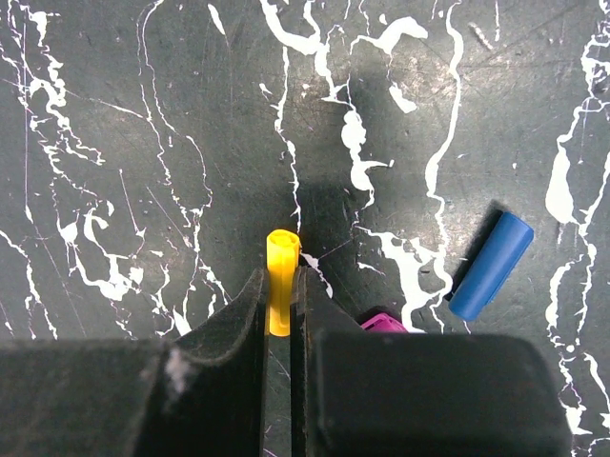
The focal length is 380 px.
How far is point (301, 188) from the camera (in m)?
0.14
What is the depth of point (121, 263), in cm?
16.2
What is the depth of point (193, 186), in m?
0.15
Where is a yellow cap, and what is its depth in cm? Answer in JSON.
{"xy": [282, 243], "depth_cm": 13.9}
